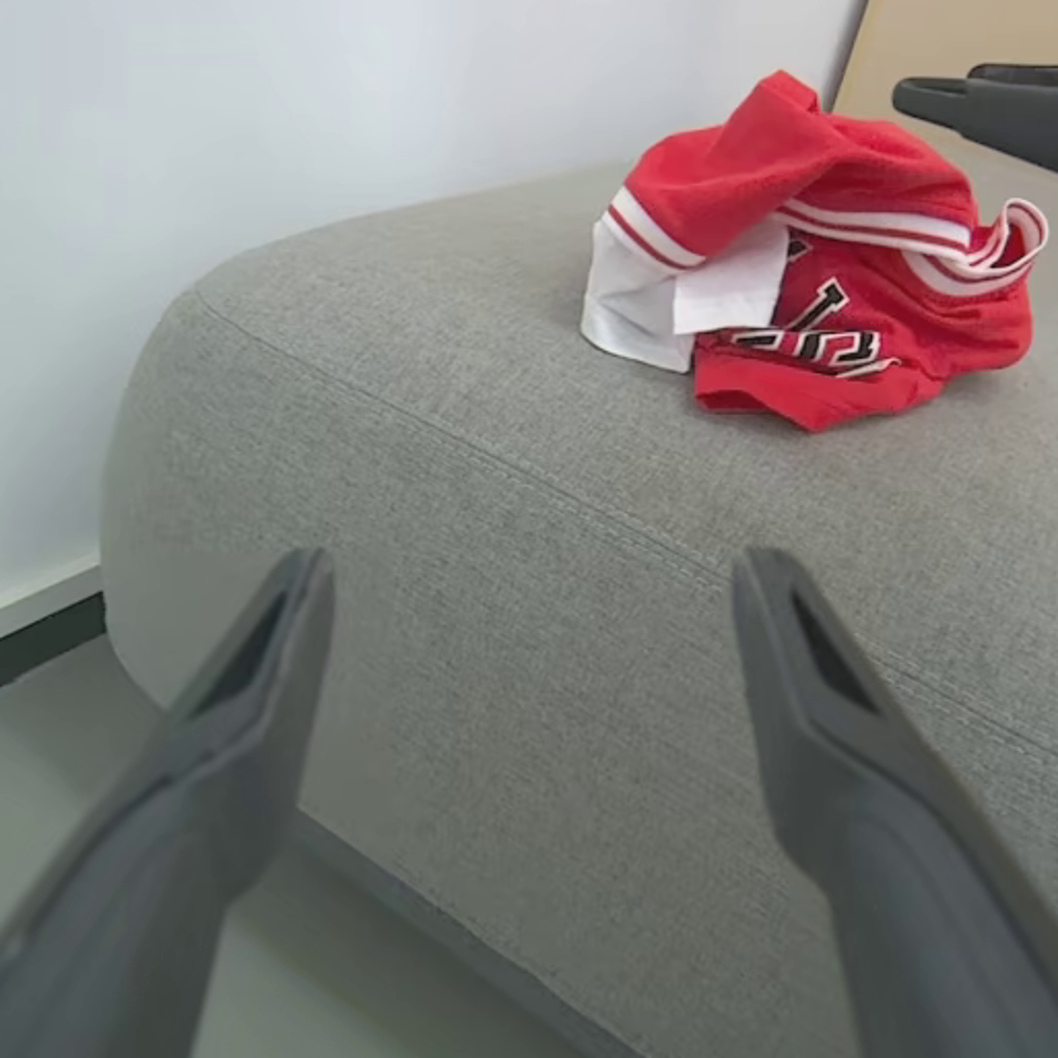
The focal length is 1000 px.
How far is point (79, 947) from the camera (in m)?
0.068
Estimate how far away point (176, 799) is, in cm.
8.2
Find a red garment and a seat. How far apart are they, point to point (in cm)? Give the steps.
Red garment: pixel (823, 256), depth ≈ 43.2 cm
Seat: pixel (650, 588), depth ≈ 37.6 cm
Gap across the image ≈ 16.4 cm
Depth gap = 43.2 − 37.6 = 5.6 cm
Distance = √(gap across the image² + depth gap²) = √(16.4² + 5.6²) = 17.3 cm
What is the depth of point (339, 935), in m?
0.561
